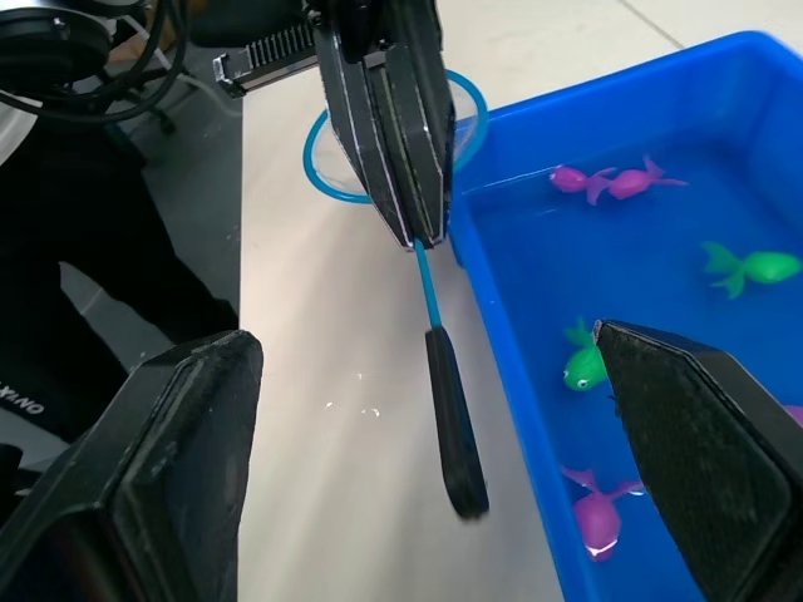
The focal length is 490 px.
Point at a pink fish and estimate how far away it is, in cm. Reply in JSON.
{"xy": [567, 178], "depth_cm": 28.9}
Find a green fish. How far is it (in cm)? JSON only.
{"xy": [762, 266], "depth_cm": 23.2}
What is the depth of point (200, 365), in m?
0.073
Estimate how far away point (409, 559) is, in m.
0.221
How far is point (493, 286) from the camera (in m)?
0.196
